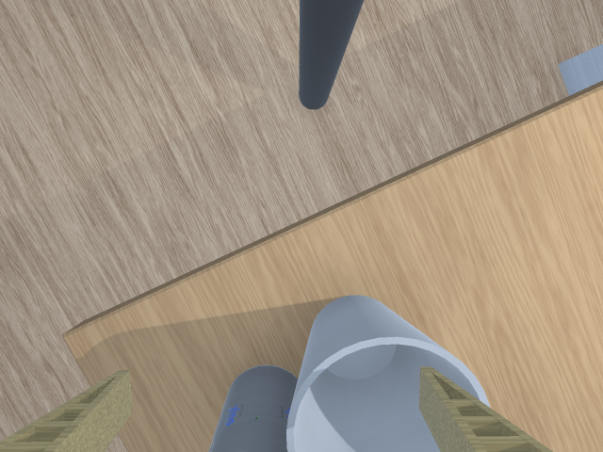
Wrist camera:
Operator: Out of the surface at (x=394, y=342) and the cup, which is closer to the end effector?
[a] the surface at (x=394, y=342)
[b] the cup
Robot: [a] the surface at (x=394, y=342)
Operator: the surface at (x=577, y=238) relative to the jaws, all three axes please
[a] right by 18.6 cm; up by 3.7 cm; forward by 11.0 cm
[b] right by 18.6 cm; down by 3.7 cm; forward by 11.0 cm
[c] left by 18.6 cm; down by 3.7 cm; forward by 11.0 cm
[d] left by 18.6 cm; up by 3.7 cm; forward by 11.0 cm
Robot: [a] right by 18.6 cm; up by 3.7 cm; forward by 11.0 cm
Operator: Would the gripper still be short of the surface at (x=147, y=341) after advancing 7 cm in the direction it points?
[a] Yes
[b] No
Robot: [a] Yes
Operator: how much do we shift the wrist sideways to center the fingers on the surface at (x=147, y=341)
[a] right by 9.1 cm
[b] left by 9.1 cm
Robot: [b] left by 9.1 cm
